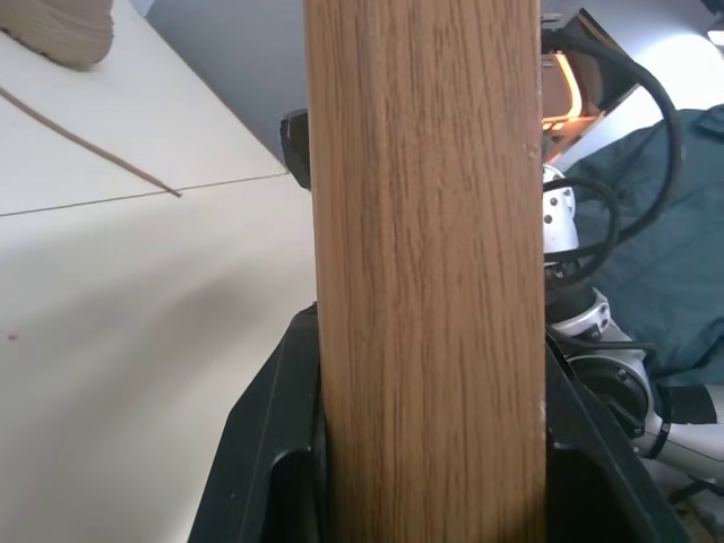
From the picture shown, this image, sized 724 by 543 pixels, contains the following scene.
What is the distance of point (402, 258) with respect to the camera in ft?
0.20

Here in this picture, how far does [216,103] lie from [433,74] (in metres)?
0.66

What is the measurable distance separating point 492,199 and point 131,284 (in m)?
0.29

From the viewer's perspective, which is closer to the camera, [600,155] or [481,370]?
[481,370]

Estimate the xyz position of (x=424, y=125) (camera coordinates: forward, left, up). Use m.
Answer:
(0.061, -0.009, 0.020)

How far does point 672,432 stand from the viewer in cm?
29.9

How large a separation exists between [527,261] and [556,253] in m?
0.23

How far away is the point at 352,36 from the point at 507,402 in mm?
55

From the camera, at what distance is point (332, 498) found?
6.3 centimetres

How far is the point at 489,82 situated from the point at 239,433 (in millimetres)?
60

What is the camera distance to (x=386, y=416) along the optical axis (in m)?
0.06

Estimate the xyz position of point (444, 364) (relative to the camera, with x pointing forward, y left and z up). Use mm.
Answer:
(60, -11, -12)

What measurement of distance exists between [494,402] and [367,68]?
0.05 m

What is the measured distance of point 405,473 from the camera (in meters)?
0.06

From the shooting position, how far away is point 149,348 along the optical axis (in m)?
0.27

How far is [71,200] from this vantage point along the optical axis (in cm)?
30.5

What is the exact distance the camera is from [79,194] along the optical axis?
315 millimetres

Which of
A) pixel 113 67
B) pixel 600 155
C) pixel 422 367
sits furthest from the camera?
pixel 600 155

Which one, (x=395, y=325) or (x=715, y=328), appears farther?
(x=715, y=328)

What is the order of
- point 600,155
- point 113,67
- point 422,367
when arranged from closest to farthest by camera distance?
1. point 422,367
2. point 113,67
3. point 600,155

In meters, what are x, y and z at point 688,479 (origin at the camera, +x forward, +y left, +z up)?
(0.323, -0.239, -0.151)

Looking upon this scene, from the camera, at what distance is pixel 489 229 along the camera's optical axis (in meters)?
0.06
